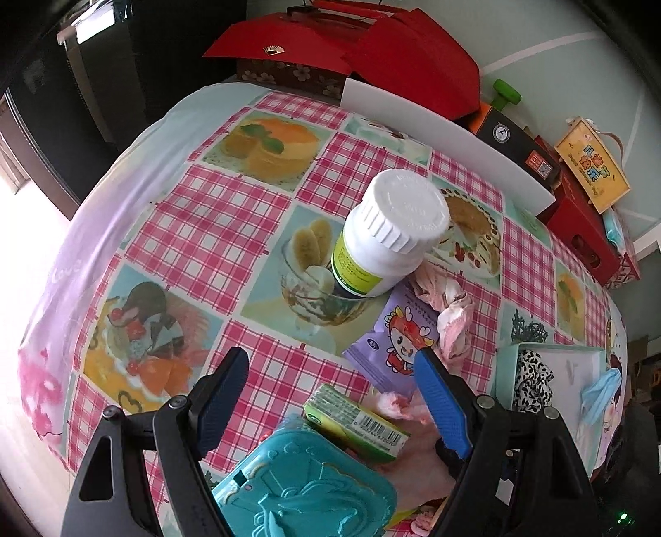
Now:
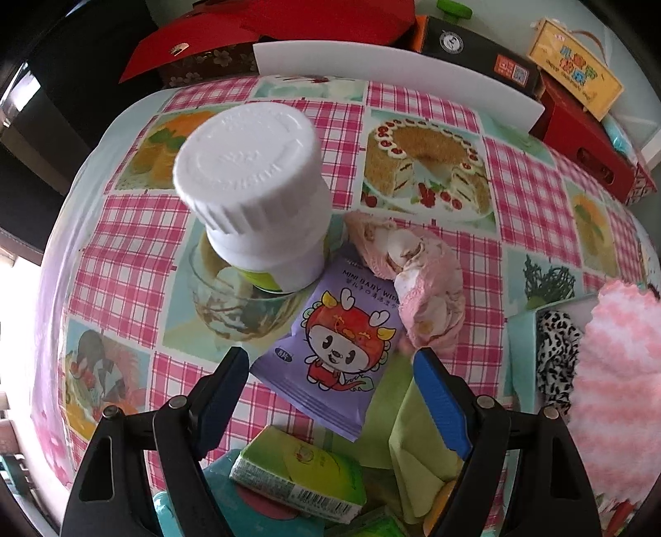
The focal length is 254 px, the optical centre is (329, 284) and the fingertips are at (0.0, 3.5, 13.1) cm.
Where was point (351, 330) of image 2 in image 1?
[411, 336]
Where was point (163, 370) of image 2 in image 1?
[236, 337]
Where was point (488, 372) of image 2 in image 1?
[480, 382]
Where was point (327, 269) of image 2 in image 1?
[394, 289]
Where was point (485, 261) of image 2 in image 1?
[488, 307]
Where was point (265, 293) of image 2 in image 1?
[347, 293]
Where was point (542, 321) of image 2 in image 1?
[521, 355]
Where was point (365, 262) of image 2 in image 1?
[426, 293]
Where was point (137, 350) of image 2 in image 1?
[209, 313]
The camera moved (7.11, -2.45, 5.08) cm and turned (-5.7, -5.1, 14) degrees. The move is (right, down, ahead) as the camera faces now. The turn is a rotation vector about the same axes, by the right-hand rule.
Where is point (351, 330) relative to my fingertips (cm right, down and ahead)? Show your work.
In image 1: (411, 336)
Lens distortion: small
With the camera's turn undone = (411, 336) rotated by (5.7, 5.1, -14) degrees = (443, 287)
Parallax in x = 443 - 351 = 92 px
Pixels from centre = 443 - 329 = 114 px
Depth = (focal length × move right - pixels from centre × move ahead) / parallax = (254 × 7.11 - 114 × 5.08) / 92 = (1805.94 - 579.12) / 92 = 1226.82 / 92 = 13.3 cm
Right of the camera = (x - centre x) × depth / focal length = (351 - 329) × 13.3 / 254 = 1.2 cm
Down from the camera = (y - centre y) × depth / focal length = (330 - 284) × 13.3 / 254 = 2.4 cm
Offset = (right, down, depth) - fingertips = (1.2, 2.4, 13.3) - (0.0, 3.5, 13.1) = (1.2, -1.1, 0.2) cm
Between the fingers? maybe
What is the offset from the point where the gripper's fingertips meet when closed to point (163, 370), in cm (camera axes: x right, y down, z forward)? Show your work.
In image 1: (236, 337)
Lens distortion: too large to triangulate
Depth by eye ≈ 14.4 cm
Right of the camera ≈ -11.7 cm
Down from the camera ≈ 6.1 cm
Offset = (right, down, depth) - fingertips = (-11.7, 6.1, 14.4) - (0.0, 3.5, 13.1) = (-11.7, 2.6, 1.3) cm
Between the fingers? no
